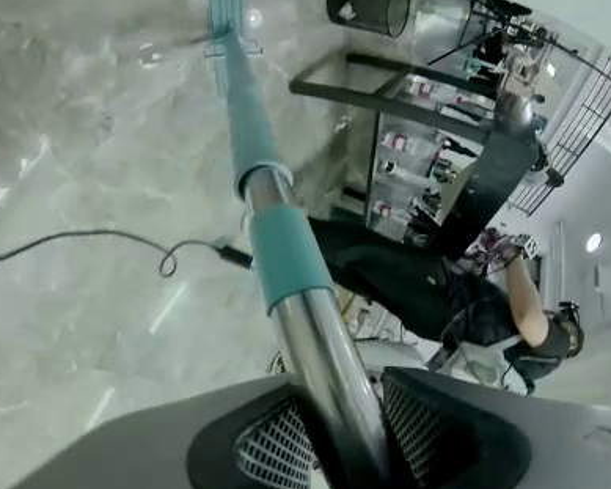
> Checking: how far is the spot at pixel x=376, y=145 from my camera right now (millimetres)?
About 843 mm from the camera.
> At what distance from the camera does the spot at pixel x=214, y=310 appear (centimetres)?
98.7 cm, roughly.
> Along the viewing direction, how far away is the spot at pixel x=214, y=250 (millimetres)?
The camera is 859 mm from the spot at pixel x=214, y=250.
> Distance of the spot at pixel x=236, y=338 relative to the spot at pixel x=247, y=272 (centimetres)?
41.9 cm or so.
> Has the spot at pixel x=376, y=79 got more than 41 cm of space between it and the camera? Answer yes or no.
yes
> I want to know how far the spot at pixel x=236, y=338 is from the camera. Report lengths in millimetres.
Roughly 1235 mm.
